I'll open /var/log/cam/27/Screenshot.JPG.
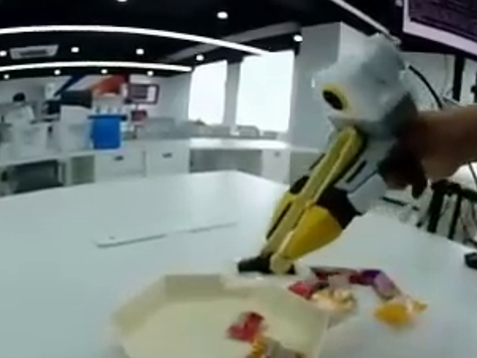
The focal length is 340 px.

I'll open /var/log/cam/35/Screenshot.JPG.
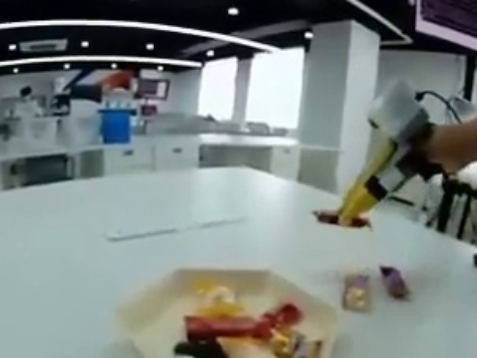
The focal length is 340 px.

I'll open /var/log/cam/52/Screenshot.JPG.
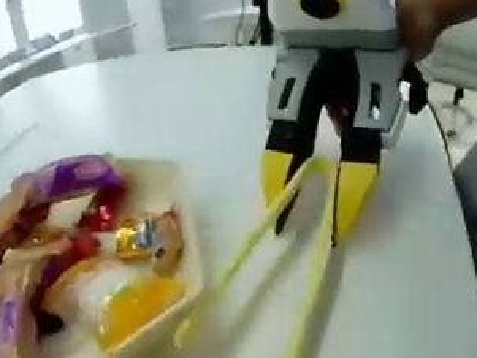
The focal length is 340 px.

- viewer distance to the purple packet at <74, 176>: 0.2m
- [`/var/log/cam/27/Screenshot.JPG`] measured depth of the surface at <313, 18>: 4.5m
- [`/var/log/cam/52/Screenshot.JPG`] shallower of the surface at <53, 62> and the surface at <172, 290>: the surface at <172, 290>
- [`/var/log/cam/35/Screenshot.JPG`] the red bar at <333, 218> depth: 0.5m
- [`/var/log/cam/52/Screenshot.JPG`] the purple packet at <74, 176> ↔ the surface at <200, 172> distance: 0.1m
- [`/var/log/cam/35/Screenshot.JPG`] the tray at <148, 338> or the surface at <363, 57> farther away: the surface at <363, 57>
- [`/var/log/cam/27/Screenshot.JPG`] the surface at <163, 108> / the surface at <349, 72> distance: 6.2m
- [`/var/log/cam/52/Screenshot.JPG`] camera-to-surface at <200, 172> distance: 0.3m
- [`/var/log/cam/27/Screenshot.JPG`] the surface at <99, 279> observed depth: 0.4m
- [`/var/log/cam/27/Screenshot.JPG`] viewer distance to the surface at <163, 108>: 6.1m
